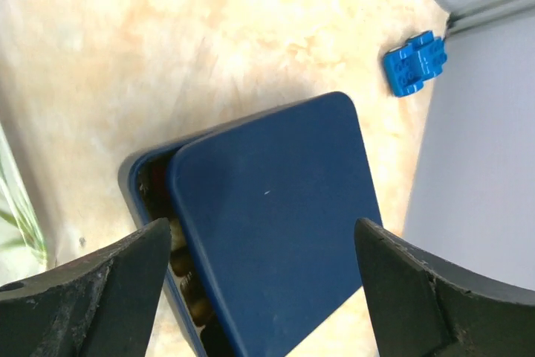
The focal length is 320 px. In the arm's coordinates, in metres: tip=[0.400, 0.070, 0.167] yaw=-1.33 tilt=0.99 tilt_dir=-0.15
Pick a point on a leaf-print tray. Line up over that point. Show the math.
Leaf-print tray: at (1, 245)
Going straight down, the gripper lands at: (206, 211)
Gap right in the image ≈ -0.120 m
Gap up in the image ≈ -0.022 m
Image right, in the arm's axes = (cos(yaw), sin(yaw)) = (cos(-1.33), sin(-1.33)) = (0.238, -0.971)
Image up, in the arm's axes = (-sin(yaw), cos(yaw)) = (0.971, 0.238)
Move = gap right × image right + gap up × image up = -0.120 × (0.238, -0.971) + (-0.022) × (0.971, 0.238) = (-0.050, 0.111) m
New position = tip + move = (0.400, 0.070) + (-0.050, 0.111) = (0.350, 0.181) m
Length of the move = √((-0.050)² + 0.111²) = 0.122 m
Lined up to begin with (within 0.02 m)? 0.122 ≥ 0.02, so no
